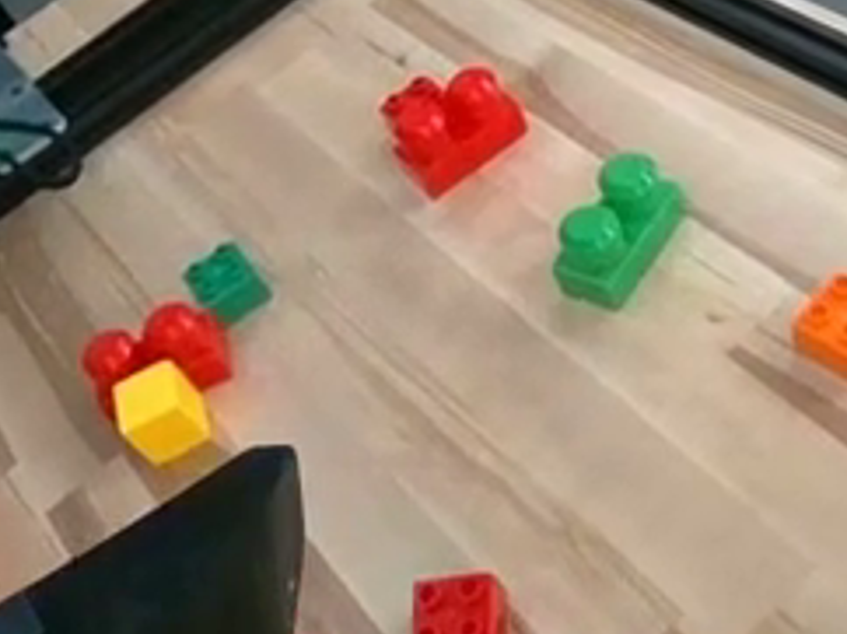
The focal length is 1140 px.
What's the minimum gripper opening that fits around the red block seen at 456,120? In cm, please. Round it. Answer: about 6 centimetres
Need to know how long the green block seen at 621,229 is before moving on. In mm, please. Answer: about 68 millimetres
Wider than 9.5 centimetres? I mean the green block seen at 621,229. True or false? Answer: false
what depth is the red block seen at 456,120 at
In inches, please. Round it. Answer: about 23 inches
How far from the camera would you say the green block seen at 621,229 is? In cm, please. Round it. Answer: about 50 centimetres
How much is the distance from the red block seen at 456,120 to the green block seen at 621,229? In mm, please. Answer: about 121 millimetres
